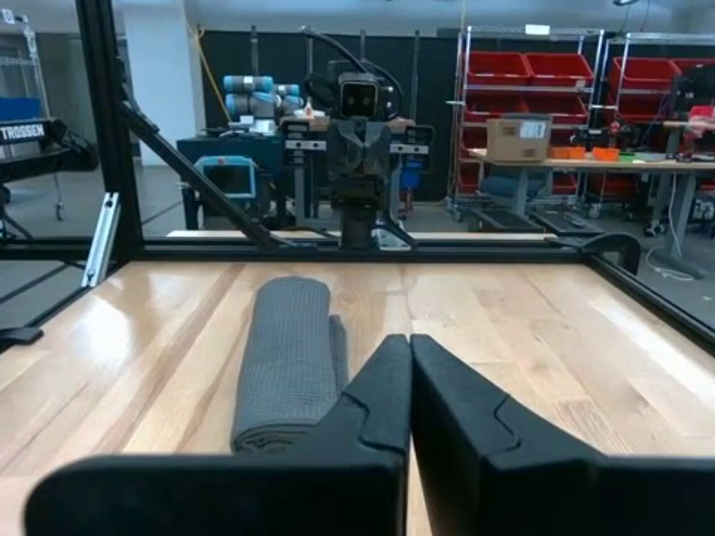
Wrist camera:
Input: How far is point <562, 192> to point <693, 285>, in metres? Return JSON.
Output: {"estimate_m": 1.21}
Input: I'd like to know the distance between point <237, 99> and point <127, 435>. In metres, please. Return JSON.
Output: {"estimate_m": 2.41}
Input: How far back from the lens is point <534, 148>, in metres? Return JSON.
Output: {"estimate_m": 2.67}
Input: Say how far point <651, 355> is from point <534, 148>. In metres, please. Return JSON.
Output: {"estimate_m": 2.41}
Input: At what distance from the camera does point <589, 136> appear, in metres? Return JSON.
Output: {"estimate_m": 3.04}
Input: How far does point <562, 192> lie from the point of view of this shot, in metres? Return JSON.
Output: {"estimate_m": 3.72}
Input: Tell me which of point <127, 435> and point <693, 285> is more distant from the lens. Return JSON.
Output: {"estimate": "point <693, 285>"}
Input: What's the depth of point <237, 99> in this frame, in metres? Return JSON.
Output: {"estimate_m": 2.51}
